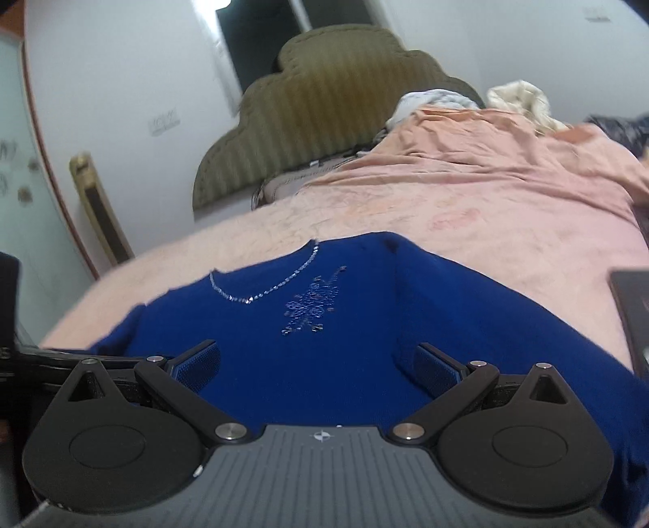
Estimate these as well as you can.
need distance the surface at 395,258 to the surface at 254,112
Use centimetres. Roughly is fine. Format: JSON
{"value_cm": 144}
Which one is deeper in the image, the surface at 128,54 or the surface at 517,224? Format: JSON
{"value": "surface at 128,54"}
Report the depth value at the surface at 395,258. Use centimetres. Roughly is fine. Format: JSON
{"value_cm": 34}
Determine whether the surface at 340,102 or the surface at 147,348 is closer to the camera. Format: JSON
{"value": "surface at 147,348"}
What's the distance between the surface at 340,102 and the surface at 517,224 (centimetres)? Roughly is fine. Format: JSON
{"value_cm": 152}
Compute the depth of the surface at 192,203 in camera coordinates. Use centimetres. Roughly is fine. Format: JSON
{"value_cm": 152}
